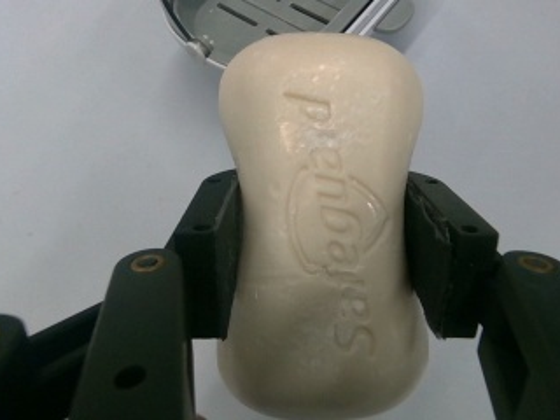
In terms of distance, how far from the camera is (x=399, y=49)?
0.667 ft

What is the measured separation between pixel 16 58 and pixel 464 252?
235 mm

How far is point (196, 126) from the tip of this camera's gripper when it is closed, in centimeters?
11.0

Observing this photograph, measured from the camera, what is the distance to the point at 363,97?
0.295 feet

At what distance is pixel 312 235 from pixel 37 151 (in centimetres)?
17.1

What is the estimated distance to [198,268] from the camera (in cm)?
7.7

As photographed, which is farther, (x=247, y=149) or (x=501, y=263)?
(x=247, y=149)

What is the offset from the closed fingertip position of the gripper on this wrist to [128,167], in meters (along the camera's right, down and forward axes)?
(-0.085, -0.017, 0.086)

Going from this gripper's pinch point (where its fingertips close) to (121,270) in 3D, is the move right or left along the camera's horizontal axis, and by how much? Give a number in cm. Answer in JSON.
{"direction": "left", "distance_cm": 3.9}

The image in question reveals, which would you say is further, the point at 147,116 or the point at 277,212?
the point at 147,116

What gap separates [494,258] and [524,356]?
0.021 m

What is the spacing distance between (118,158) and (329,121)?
0.460ft

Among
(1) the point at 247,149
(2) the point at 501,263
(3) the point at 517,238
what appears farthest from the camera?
(3) the point at 517,238

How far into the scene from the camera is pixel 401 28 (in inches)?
8.00

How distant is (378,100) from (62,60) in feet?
0.613

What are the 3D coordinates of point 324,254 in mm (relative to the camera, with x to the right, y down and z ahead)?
(10, 10, 88)

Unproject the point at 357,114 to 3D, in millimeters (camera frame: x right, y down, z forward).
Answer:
(19, -23, 90)

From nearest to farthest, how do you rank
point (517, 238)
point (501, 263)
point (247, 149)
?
point (501, 263), point (247, 149), point (517, 238)

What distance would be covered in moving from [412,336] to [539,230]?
140mm

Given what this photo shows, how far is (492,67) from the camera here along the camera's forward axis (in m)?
0.201

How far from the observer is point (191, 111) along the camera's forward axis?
0.199m

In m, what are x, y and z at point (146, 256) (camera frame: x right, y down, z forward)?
(-0.027, 0.009, 0.077)

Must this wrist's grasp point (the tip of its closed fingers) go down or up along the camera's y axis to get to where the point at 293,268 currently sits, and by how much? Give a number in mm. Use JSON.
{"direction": "down", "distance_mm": 18}

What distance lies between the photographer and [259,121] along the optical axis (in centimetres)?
9.1

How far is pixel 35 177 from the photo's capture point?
0.631 ft

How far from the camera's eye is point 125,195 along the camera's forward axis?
0.626 ft

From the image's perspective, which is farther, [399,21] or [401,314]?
[399,21]
